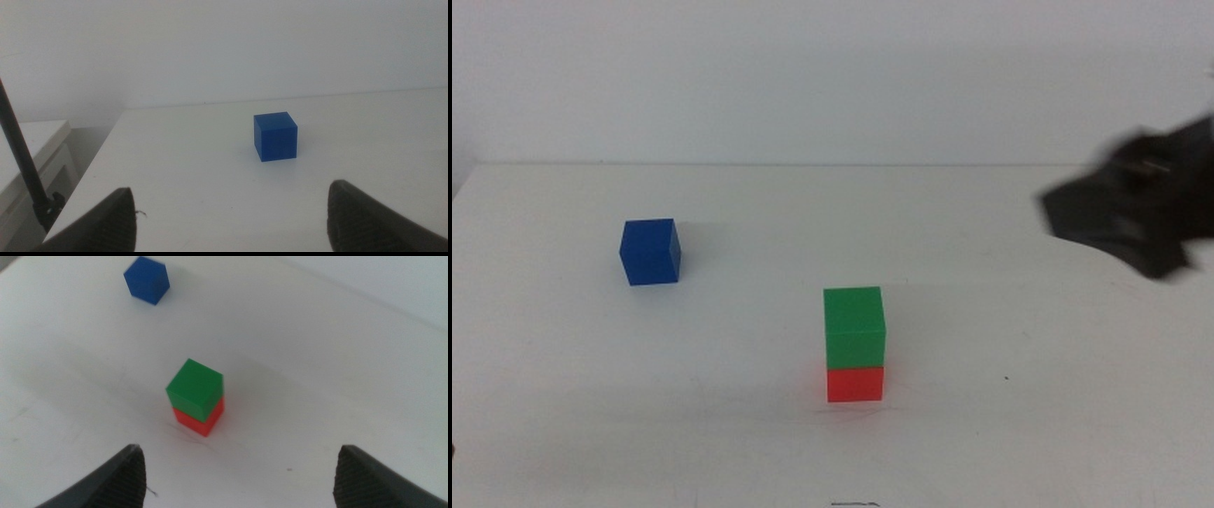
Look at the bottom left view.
distance camera to pixel (x=335, y=496) (cm): 11.8
nearest to cam (the green cube near (x=195, y=386)|pixel (x=404, y=357)): green cube near (x=195, y=386)
distance from camera to pixel (x=310, y=484) (cm): 40.8
farther of pixel (x=270, y=453) and pixel (x=283, y=345): pixel (x=283, y=345)
